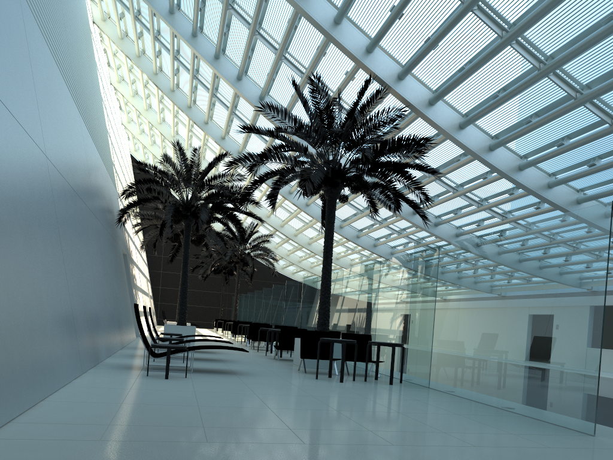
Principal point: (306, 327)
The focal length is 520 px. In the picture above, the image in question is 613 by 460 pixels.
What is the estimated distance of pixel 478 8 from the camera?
31.5ft

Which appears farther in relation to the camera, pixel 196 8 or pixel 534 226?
pixel 196 8

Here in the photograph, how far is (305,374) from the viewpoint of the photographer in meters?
10.6

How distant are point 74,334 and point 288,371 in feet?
14.4

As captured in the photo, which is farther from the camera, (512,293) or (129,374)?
(129,374)

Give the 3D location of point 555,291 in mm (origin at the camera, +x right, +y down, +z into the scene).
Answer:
(3156, -445, 6607)

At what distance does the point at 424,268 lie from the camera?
31.4 feet

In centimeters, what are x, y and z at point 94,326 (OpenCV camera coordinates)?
(-398, -2, 983)

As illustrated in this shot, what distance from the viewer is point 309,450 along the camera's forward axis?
4243 millimetres

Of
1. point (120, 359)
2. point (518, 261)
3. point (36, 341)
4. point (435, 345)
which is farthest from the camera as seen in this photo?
point (120, 359)

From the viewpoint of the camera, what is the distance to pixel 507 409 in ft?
24.2

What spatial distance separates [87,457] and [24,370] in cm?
202

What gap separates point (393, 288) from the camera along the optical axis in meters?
11.6

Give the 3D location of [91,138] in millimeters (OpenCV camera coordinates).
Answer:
(-5880, -5164, 14260)

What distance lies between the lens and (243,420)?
17.3ft

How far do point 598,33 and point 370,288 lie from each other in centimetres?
635

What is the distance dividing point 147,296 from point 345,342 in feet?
82.4

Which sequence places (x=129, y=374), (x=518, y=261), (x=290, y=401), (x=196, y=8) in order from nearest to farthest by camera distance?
(x=290, y=401)
(x=518, y=261)
(x=129, y=374)
(x=196, y=8)

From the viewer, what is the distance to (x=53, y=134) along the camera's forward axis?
861 centimetres

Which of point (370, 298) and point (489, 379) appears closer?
point (489, 379)

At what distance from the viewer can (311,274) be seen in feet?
132

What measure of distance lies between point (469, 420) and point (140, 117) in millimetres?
31537

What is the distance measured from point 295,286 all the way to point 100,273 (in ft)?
31.9
